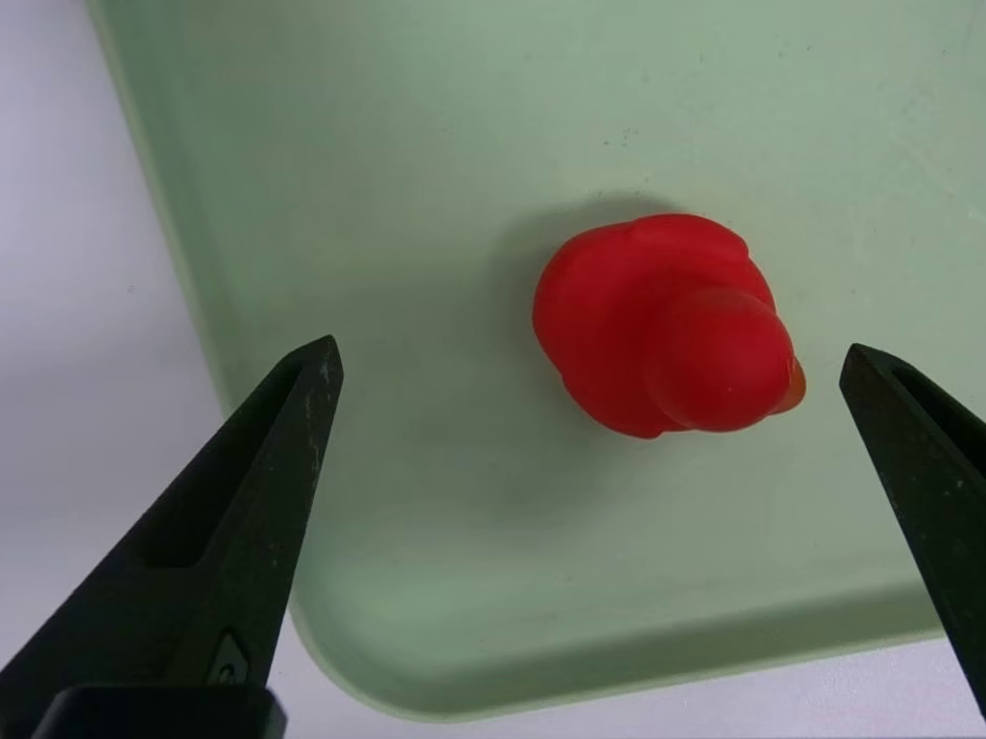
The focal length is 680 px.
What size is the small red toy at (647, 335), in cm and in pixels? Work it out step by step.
Actual size ≈ 4.5 cm
Edges: (560, 372), (767, 287)
Apparent size = √((767 − 560)² + (372 − 287)²) = 224 px
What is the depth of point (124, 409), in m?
0.164
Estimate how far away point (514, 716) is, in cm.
18.2
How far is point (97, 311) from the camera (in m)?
0.158
